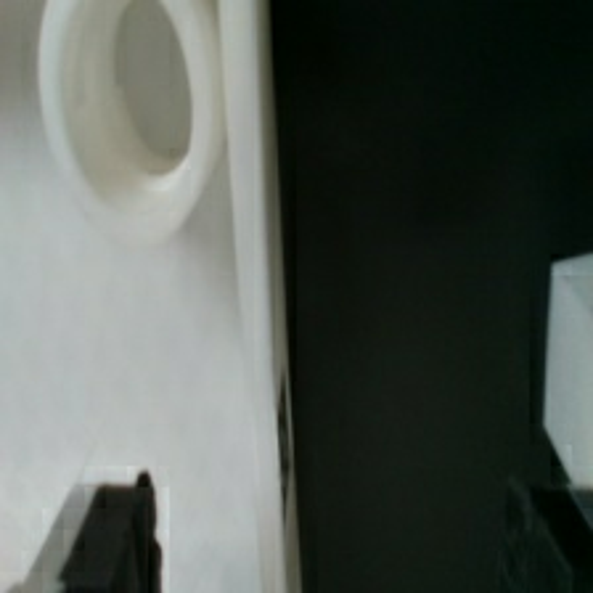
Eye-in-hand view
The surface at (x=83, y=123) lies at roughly 0.09 m from the camera.
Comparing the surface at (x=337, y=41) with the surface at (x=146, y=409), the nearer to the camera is the surface at (x=337, y=41).
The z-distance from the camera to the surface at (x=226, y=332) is 0.12 m.
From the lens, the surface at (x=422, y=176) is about 0.11 m away.
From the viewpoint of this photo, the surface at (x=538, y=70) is 0.11 m away.
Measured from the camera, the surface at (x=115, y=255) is 0.12 m away.
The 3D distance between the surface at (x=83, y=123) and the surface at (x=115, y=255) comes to 0.03 m.
